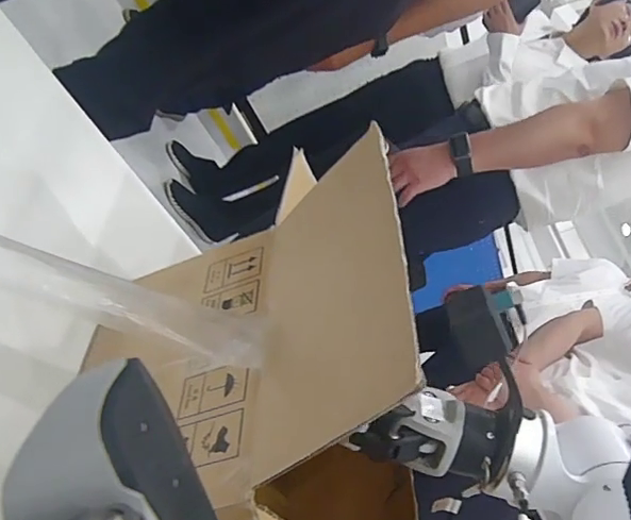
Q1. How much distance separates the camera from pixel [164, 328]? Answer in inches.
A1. About 11.2 in

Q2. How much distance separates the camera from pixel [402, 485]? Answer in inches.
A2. About 19.6 in

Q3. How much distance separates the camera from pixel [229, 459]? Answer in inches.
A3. About 10.8 in

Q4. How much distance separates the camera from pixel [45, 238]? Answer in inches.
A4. About 17.2 in

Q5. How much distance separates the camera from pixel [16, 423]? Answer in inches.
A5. About 13.5 in

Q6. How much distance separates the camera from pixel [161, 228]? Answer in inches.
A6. About 23.2 in

